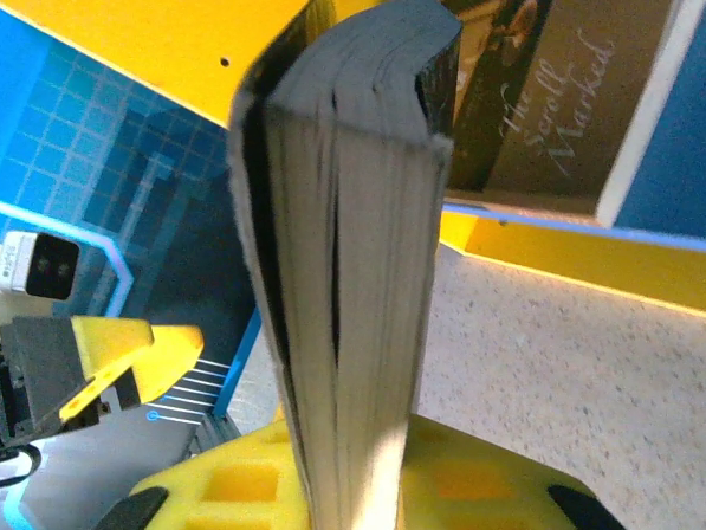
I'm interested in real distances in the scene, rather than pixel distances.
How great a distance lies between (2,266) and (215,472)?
297 millimetres

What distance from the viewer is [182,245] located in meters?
0.73

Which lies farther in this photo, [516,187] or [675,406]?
[675,406]

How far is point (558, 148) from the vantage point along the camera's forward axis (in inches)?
8.10

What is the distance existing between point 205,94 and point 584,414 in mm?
327

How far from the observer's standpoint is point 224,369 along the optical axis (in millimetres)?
809

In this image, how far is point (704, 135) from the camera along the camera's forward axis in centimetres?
17.3

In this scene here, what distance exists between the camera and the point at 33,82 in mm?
595

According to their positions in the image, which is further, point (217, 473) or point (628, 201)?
point (628, 201)

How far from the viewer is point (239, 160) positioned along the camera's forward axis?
1.72 inches

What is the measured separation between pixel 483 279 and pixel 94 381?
0.32 meters

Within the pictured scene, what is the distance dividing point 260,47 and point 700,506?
0.37m

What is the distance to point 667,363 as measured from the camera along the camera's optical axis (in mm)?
283

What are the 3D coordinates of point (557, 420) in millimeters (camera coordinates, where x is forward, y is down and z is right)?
(324, 109, 143)

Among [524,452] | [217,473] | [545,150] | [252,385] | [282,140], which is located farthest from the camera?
[252,385]

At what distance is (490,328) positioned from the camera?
1.298ft

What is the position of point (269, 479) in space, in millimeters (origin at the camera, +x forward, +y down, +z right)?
(71, 33, -13)

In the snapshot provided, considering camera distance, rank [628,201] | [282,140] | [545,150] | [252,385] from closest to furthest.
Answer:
[282,140] → [628,201] → [545,150] → [252,385]

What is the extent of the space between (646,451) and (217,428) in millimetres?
656

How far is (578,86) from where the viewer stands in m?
0.21

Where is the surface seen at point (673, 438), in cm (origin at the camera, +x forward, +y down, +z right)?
(26.8, 10.1, 18.6)

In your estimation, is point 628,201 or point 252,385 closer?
point 628,201

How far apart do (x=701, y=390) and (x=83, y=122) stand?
0.73 meters
